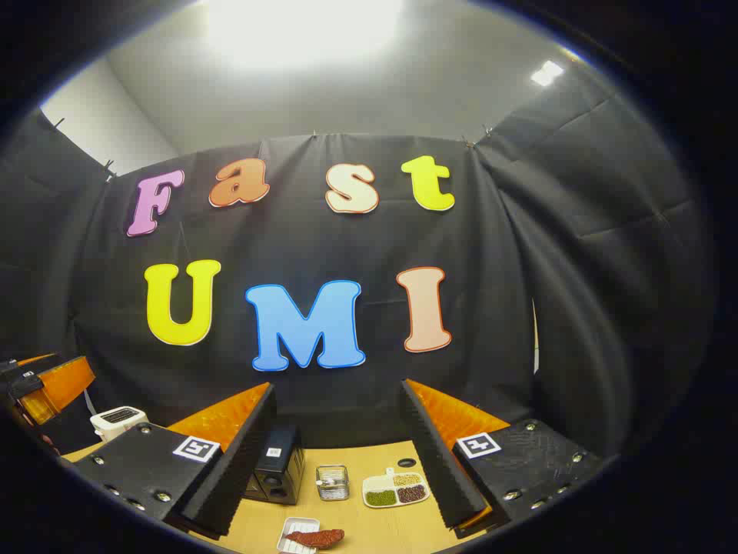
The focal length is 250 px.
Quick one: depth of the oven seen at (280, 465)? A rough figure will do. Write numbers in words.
Thirteen inches.
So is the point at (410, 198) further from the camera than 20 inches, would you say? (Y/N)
Y.
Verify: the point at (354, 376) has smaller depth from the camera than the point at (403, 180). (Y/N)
Y.
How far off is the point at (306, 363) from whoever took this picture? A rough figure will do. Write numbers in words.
Twenty-eight inches.
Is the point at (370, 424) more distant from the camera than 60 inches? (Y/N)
N.
